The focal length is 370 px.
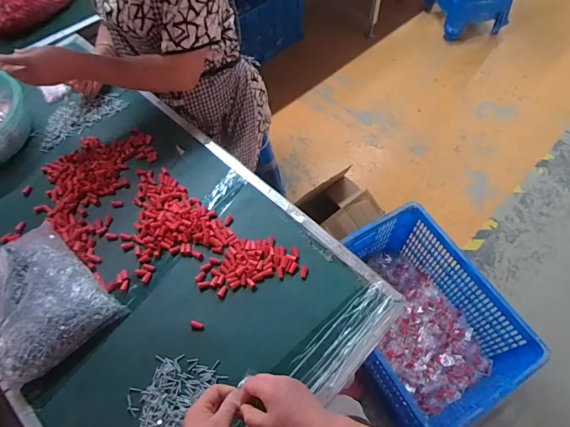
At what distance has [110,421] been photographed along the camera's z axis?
636mm

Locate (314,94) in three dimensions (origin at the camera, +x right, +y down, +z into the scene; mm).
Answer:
(166, -655, 2029)

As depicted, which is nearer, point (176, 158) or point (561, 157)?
point (176, 158)

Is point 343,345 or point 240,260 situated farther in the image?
point 240,260

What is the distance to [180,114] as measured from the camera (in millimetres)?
1042

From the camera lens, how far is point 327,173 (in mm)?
1787

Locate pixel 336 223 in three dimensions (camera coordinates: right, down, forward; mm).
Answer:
(199, 38, 1401)

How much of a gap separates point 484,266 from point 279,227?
3.789 ft

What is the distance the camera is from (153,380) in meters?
0.650

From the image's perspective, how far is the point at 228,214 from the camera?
0.805m

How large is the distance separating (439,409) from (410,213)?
66.9 centimetres

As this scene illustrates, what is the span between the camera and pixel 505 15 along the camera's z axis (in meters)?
2.145

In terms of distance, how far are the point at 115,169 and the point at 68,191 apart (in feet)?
0.354

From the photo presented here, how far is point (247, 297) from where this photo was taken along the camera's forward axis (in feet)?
2.350

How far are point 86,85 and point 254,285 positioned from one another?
0.664 meters

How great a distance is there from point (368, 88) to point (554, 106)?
0.957 metres

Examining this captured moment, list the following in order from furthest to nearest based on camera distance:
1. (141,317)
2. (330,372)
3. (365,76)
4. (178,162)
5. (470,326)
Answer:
(365,76), (470,326), (178,162), (141,317), (330,372)

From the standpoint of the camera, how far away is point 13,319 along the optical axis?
67.7 cm

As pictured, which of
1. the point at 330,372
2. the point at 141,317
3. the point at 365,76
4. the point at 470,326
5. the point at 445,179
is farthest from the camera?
the point at 365,76

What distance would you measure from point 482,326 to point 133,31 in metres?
1.360

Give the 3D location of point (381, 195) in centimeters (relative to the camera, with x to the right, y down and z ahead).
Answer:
(45.0, -8.2, 170.2)

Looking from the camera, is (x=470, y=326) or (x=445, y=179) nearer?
(x=470, y=326)

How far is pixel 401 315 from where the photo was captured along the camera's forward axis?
1.307 m
